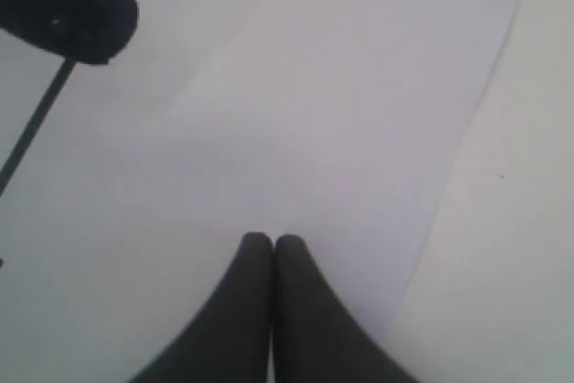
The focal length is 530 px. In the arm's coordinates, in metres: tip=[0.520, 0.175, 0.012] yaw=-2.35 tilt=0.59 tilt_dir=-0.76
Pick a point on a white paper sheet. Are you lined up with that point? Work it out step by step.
White paper sheet: pixel (295, 88)
Where the gripper would land: (277, 302)
Offset right in the image ~ 0.003 m
Offset up in the image ~ 0.055 m
Image right, in the arm's axes = (cos(yaw), sin(yaw)) = (cos(-2.35), sin(-2.35)) = (-0.703, -0.711)
Image up, in the arm's axes = (-sin(yaw), cos(yaw)) = (0.711, -0.703)
Move = offset right * image right + offset up * image up = 0.003 * (-0.703, -0.711) + 0.055 * (0.711, -0.703) = (0.037, -0.041) m
New position = tip + move = (0.520, 0.175) + (0.037, -0.041) = (0.557, 0.134) m
Length of the move = sqrt(0.037**2 + (-0.041)**2) = 0.055 m
Lined up (within 0.02 m)? 0.055 >= 0.02, so no
